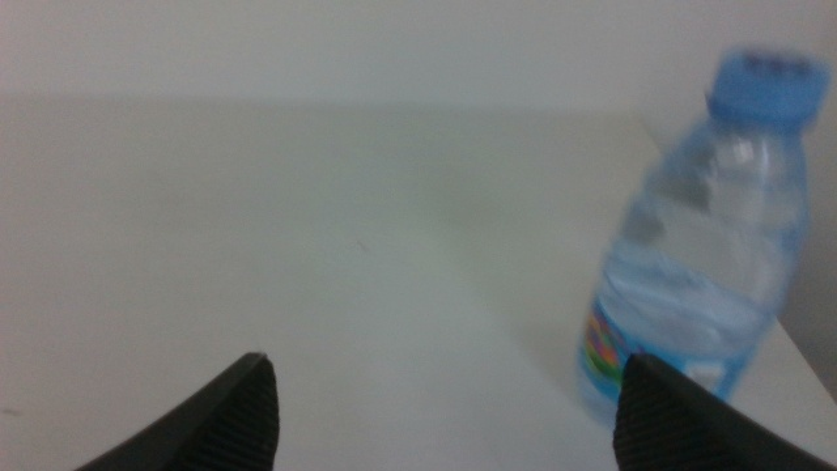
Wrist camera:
Question: What translation, sideways and vertical only, points the jaws at the blue cap in m?
Answer: right: 0.088; up: 0.054

Question: Give the straight-line distance between the bottle and the tool tip. I need it in m. Leave out the unit.
Answer: 0.117

Question: How far does the hand have to reach forward to get level with the blue cap in m? Leave out the unit.
Answer: 0.064

